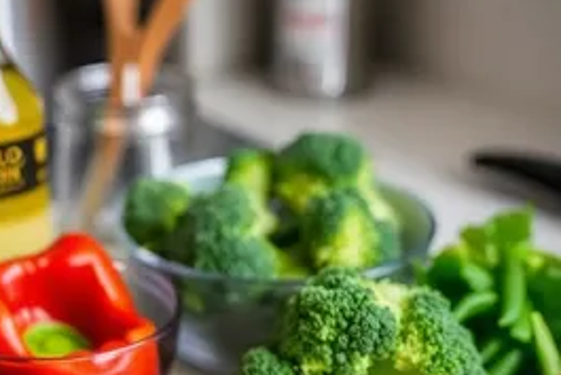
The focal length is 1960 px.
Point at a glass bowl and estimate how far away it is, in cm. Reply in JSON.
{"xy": [255, 299], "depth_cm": 99.8}
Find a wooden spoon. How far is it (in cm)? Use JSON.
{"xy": [128, 26], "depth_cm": 128.0}
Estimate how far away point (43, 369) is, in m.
0.923
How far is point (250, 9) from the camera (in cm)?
157.3
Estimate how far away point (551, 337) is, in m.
0.985
